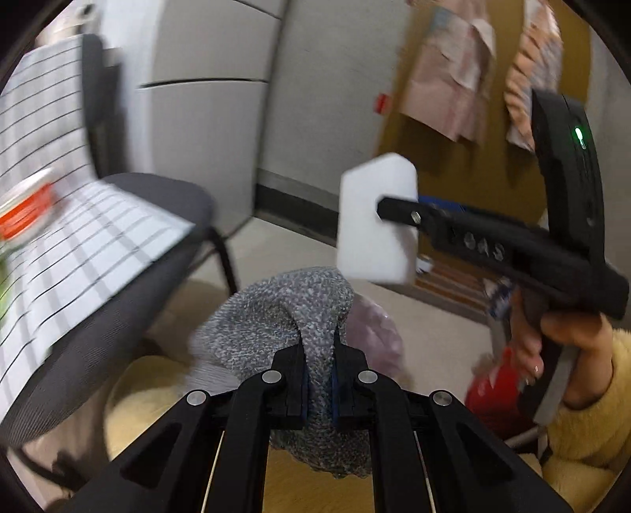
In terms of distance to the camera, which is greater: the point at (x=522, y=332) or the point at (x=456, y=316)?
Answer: The point at (x=456, y=316).
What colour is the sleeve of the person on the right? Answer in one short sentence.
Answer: The sleeve is yellow.
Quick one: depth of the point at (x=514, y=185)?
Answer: About 61.9 cm.
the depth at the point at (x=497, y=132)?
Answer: About 54.0 cm.
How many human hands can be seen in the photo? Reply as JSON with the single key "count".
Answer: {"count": 1}
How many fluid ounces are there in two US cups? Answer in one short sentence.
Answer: Two US cups hold 16 US fluid ounces.
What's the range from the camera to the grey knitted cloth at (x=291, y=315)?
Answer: About 10.9 cm.
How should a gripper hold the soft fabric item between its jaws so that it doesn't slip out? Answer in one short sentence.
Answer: Pinch a thick, bunched-up fold firmly and lift it slowly.
